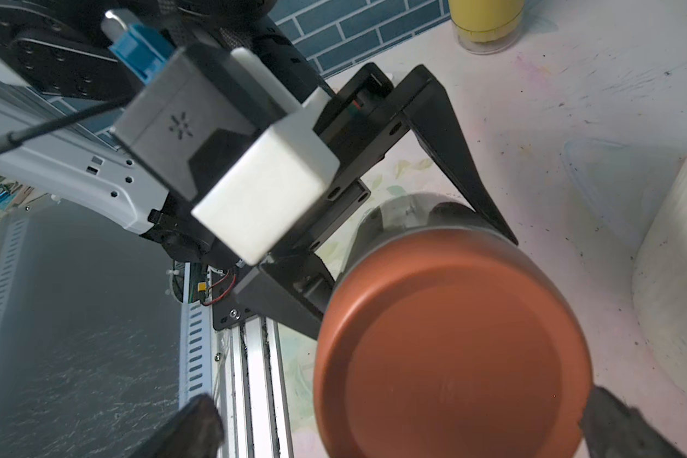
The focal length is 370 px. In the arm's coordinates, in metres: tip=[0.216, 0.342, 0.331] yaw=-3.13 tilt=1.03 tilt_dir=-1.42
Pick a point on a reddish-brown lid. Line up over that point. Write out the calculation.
Reddish-brown lid: at (455, 369)
Where the gripper would land: (398, 408)
Offset right in the image ≈ 0.016 m
Offset up in the image ≈ 0.009 m
Image right, in the arm's axes = (cos(yaw), sin(yaw)) = (cos(-3.13), sin(-3.13)) = (-1.000, -0.012)
Image up, in the arm's axes = (-sin(yaw), cos(yaw)) = (0.012, -1.000)
Move = offset right * image right + offset up * image up = 0.016 * (-1.000, -0.012) + 0.009 * (0.012, -1.000) = (-0.016, -0.009) m
Goal = tip + move = (0.216, 0.342) + (-0.016, -0.009) = (0.200, 0.333) m
Length of the move = sqrt((-0.016)^2 + (-0.009)^2) = 0.018 m
Lined up already (within 0.02 m)? 0.018 < 0.02, so yes
